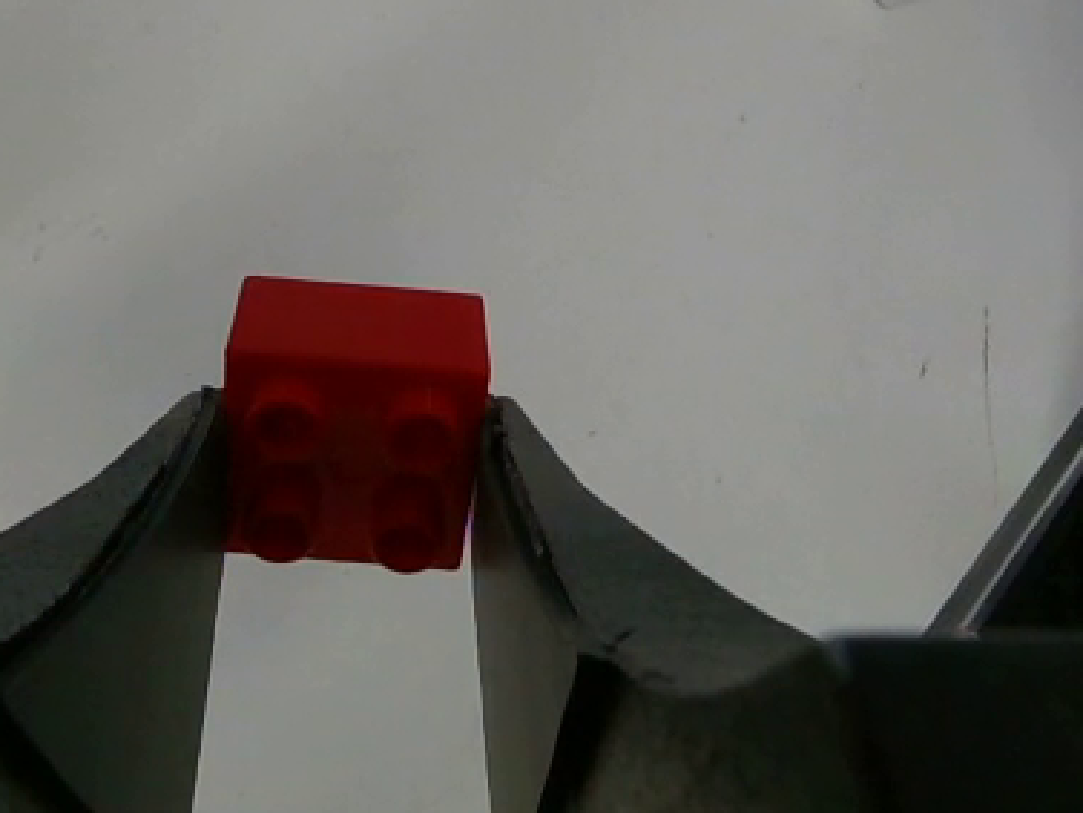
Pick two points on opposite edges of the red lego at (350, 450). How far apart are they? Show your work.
Physical size ≈ 3.6 cm
Edge pixels: (342, 561), (364, 286)
Size in pixels = √((364 − 342)² + (561 − 286)²) = 276 px
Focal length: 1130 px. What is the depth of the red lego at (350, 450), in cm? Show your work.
Distance from the camera = focal length × physical size ÷ size in pixels = 1130 × 3.6 ÷ 276 = 14.7 cm
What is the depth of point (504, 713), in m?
0.105
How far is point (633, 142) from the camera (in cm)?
48.1
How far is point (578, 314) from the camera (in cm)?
46.1
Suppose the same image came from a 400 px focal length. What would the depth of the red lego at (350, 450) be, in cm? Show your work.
Distance from the camera = focal length × physical size ÷ size in pixels = 400 × 3.6 ÷ 276 = 5.2 cm
